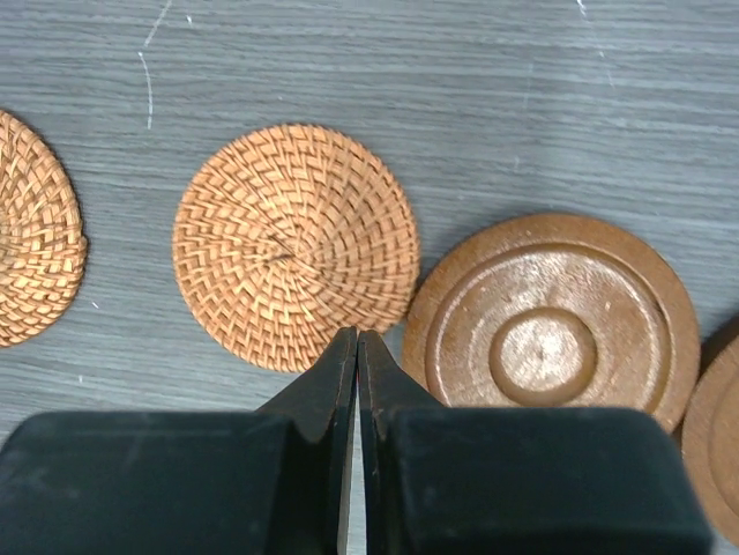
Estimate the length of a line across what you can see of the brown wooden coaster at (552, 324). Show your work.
Physical span ≈ 10.3 cm
Edges: (415, 299), (698, 331)
Span in the image = √((698 − 415)² + (331 − 299)²) = 285 px
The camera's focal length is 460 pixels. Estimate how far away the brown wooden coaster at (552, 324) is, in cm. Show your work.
Depth = focal length × physical span / span in the image = 460 × 10.3 / 285 = 16.6 cm
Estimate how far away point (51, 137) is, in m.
0.185
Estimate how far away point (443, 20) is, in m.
0.163
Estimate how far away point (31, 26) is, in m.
0.178
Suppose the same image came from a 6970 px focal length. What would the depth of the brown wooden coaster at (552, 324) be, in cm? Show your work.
Depth = focal length × physical span / span in the image = 6970 × 10.3 / 285 = 251.9 cm
